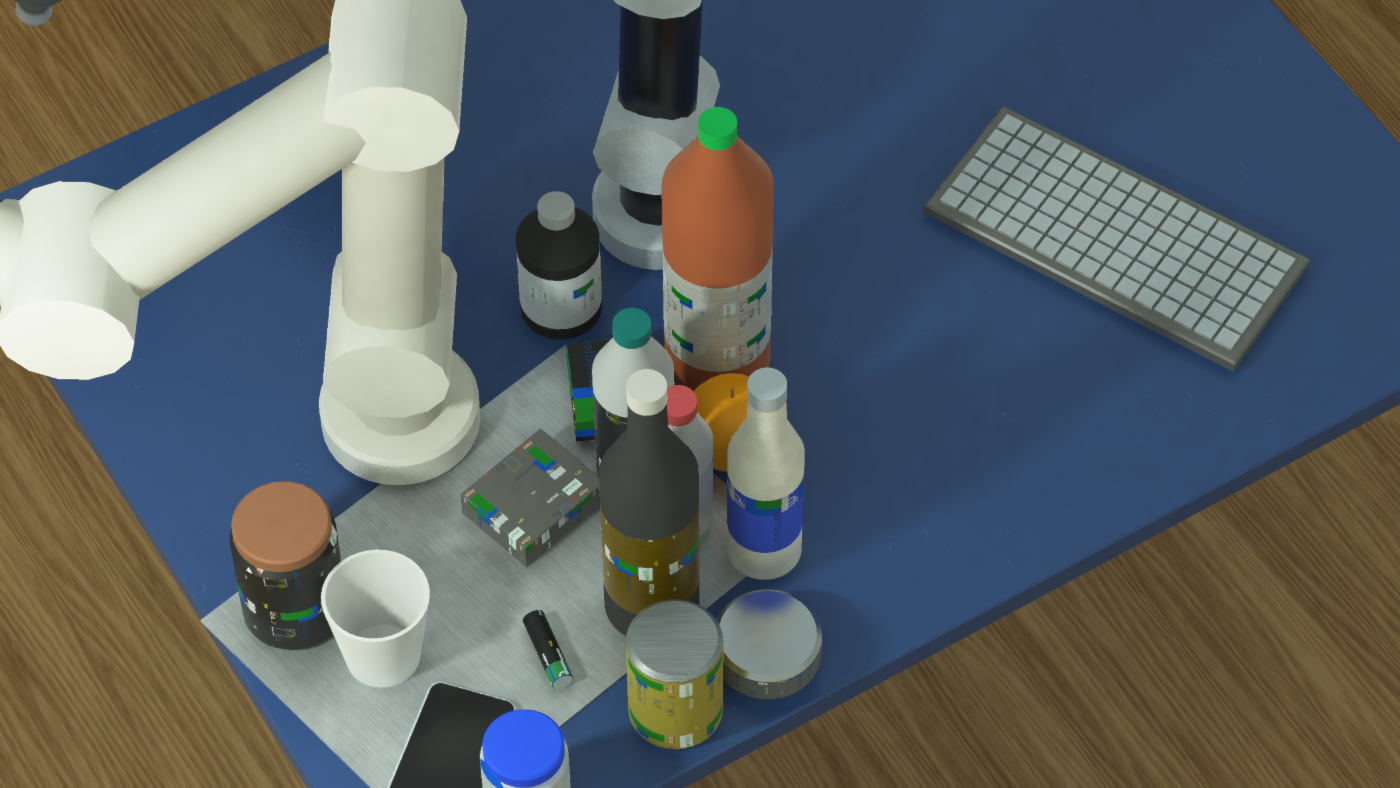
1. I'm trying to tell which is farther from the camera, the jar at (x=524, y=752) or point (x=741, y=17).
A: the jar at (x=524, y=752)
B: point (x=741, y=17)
B
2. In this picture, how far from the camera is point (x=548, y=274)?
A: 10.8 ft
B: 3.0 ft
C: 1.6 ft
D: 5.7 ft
A
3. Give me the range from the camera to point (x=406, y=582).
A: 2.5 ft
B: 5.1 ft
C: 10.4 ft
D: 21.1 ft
C
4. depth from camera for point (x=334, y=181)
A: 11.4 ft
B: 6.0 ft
A
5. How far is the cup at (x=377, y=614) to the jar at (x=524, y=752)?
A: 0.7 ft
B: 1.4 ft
A
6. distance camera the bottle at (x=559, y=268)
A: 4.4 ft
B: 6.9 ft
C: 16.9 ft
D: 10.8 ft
D
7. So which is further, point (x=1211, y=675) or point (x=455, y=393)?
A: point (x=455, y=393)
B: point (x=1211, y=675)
B
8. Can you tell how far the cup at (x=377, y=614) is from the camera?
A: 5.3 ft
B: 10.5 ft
B
